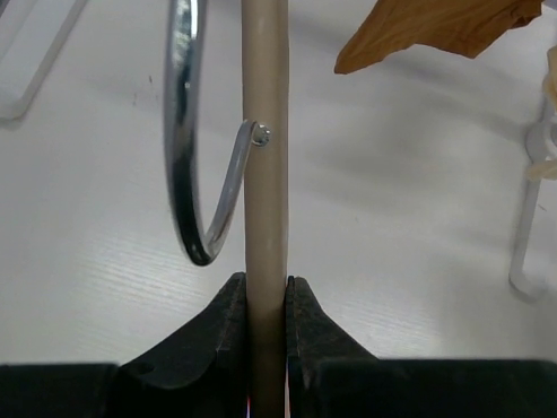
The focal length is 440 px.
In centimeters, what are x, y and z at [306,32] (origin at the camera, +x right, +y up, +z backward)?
(3.1, 19.1, -48.8)

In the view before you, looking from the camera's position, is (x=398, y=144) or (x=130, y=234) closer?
(x=130, y=234)

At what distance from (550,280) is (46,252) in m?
0.498

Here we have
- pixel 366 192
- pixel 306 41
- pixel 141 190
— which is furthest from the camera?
pixel 306 41

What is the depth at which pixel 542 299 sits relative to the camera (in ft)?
1.478

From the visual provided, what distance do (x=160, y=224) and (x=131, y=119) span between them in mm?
107

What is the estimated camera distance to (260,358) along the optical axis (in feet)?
0.381

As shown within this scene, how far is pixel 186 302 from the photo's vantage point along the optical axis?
38.9 cm

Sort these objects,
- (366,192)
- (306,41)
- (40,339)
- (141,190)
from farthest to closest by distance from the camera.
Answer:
1. (306,41)
2. (366,192)
3. (141,190)
4. (40,339)

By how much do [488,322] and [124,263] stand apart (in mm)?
356

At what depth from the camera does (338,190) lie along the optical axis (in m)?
0.444

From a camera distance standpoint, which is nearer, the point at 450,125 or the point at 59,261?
the point at 59,261

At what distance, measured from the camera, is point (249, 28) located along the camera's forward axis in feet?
0.369

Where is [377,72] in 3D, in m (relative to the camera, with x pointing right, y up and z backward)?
(0.109, 0.149, -0.490)

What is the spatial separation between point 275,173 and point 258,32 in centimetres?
3.5

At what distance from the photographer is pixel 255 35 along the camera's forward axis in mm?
112

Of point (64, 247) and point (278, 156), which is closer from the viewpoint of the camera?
point (278, 156)

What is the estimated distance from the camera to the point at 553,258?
46.7 cm

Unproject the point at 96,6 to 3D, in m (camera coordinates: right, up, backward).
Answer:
(-0.181, 0.201, -0.451)

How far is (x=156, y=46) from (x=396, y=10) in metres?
0.274

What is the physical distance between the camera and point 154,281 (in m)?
0.389

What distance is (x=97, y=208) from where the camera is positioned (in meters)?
0.398

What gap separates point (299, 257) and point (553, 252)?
0.283 metres
